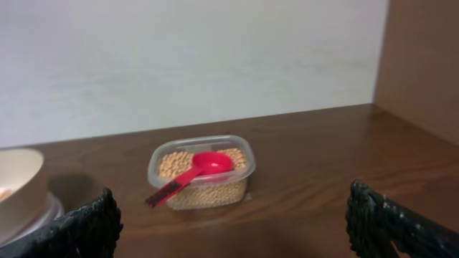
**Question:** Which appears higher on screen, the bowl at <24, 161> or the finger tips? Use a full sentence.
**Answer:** The bowl at <24, 161> is higher in the picture.

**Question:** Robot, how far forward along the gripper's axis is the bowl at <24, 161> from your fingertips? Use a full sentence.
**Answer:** Ignoring sideways offset, the bowl at <24, 161> is ahead of the fingertips along the gripper's axis by 220 millimetres.

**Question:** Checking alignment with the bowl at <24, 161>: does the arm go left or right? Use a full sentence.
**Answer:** To line up with the bowl at <24, 161>, the gripper must shift left.

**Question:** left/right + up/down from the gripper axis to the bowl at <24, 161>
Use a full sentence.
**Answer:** To line the gripper up with the bowl at <24, 161> in its own frame, it should move 306 millimetres to the left and 119 millimetres down.

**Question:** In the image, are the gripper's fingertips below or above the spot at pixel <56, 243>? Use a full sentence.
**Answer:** The gripper's fingertips appear above the spot at pixel <56, 243> in the image.

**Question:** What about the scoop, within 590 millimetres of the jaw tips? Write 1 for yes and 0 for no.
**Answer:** 1

